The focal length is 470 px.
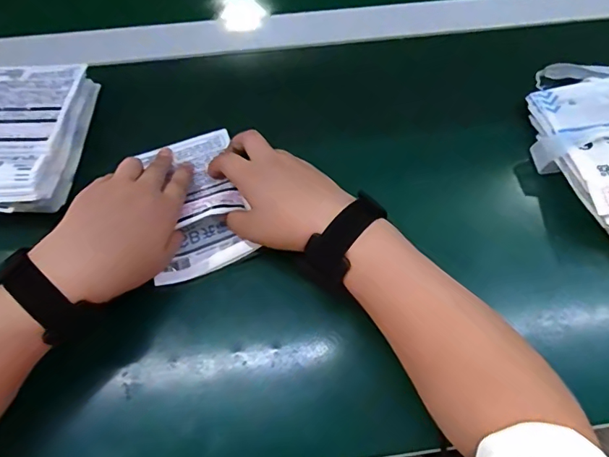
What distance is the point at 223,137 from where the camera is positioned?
0.463 meters

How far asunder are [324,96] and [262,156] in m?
0.217

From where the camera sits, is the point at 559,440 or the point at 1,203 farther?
the point at 1,203

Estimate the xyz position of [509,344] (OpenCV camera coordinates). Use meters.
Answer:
(0.144, 0.079, 0.331)

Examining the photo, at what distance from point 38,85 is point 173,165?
0.481ft

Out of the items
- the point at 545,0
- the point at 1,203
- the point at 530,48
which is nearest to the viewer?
the point at 1,203

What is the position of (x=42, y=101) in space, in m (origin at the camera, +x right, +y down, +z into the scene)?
(-0.240, -0.119, 0.434)

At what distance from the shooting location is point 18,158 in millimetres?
399

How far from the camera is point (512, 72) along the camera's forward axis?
62.0 cm

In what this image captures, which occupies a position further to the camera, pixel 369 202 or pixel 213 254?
pixel 213 254

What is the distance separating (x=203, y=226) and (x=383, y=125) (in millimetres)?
324

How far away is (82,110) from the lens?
0.447m

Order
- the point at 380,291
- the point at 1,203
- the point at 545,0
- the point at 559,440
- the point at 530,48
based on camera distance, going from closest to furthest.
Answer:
the point at 559,440, the point at 380,291, the point at 1,203, the point at 545,0, the point at 530,48

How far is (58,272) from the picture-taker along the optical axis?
322 millimetres

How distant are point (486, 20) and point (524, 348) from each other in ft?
1.297

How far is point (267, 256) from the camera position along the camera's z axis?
398mm

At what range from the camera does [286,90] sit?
0.539 meters

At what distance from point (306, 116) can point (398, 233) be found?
0.288 meters

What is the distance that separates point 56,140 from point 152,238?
5.34 inches

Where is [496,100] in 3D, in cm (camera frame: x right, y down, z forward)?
(27.5, -18.5, 64.6)

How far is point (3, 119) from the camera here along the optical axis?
420 mm

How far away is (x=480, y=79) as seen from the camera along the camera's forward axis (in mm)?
626
